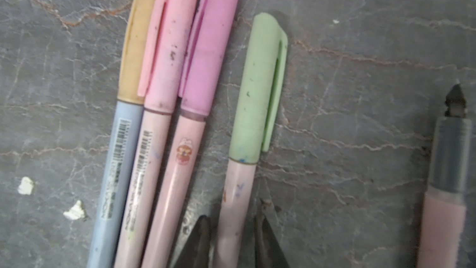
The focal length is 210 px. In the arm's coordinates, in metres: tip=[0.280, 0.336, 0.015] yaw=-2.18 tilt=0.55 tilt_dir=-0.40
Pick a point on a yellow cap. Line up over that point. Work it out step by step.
Yellow cap: pixel (138, 21)
Where the gripper would land: (228, 230)
Gap right in the image ≈ -0.038 m
Gap up in the image ≈ 0.084 m
Image right, in the arm's axes = (cos(yaw), sin(yaw)) = (cos(-2.18), sin(-2.18)) = (-0.572, -0.820)
Image up, in the arm's axes = (-sin(yaw), cos(yaw)) = (0.820, -0.572)
Move = gap right × image right + gap up × image up = -0.038 × (-0.572, -0.820) + 0.084 × (0.820, -0.572) = (0.091, -0.017) m
Goal = tip + move = (0.280, 0.336) + (0.091, -0.017) = (0.371, 0.319) m
Length of the move = √(0.091² + (-0.017)²) = 0.093 m
Lined up already (within 0.02 m)? 0.093 ≥ 0.02, so no
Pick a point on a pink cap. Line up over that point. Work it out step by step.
Pink cap: pixel (212, 23)
Where the gripper would land: (228, 230)
Gap right in the image ≈ -0.006 m
Gap up in the image ≈ 0.084 m
Image right, in the arm's axes = (cos(yaw), sin(yaw)) = (cos(-2.18), sin(-2.18)) = (-0.572, -0.820)
Image up, in the arm's axes = (-sin(yaw), cos(yaw)) = (0.820, -0.572)
Move = gap right × image right + gap up × image up = -0.006 × (-0.572, -0.820) + 0.084 × (0.820, -0.572) = (0.072, -0.043) m
Goal = tip + move = (0.280, 0.336) + (0.072, -0.043) = (0.352, 0.293) m
Length of the move = √(0.072² + (-0.043)²) = 0.084 m
Lined up already (within 0.02 m)? 0.084 ≥ 0.02, so no
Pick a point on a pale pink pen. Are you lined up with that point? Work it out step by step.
Pale pink pen: pixel (172, 14)
Where the gripper would land: (228, 230)
Gap right in the image ≈ -0.023 m
Gap up in the image ≈ 0.087 m
Image right, in the arm's axes = (cos(yaw), sin(yaw)) = (cos(-2.18), sin(-2.18)) = (-0.572, -0.820)
Image up, in the arm's axes = (-sin(yaw), cos(yaw)) = (0.820, -0.572)
Move = gap right × image right + gap up × image up = -0.023 × (-0.572, -0.820) + 0.087 × (0.820, -0.572) = (0.084, -0.031) m
Goal = tip + move = (0.280, 0.336) + (0.084, -0.031) = (0.364, 0.305) m
Length of the move = √(0.084² + (-0.031)²) = 0.090 m
Lined up (within 0.02 m)? 0.090 ≥ 0.02, so no
